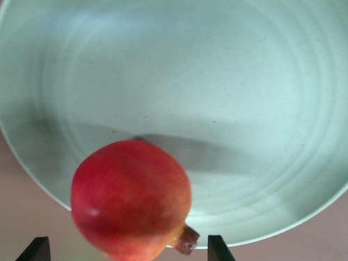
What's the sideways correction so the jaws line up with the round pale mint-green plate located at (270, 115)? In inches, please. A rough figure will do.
right: 3 in
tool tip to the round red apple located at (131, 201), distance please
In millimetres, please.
about 25 mm
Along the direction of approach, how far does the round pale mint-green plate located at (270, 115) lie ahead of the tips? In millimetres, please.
about 8 mm
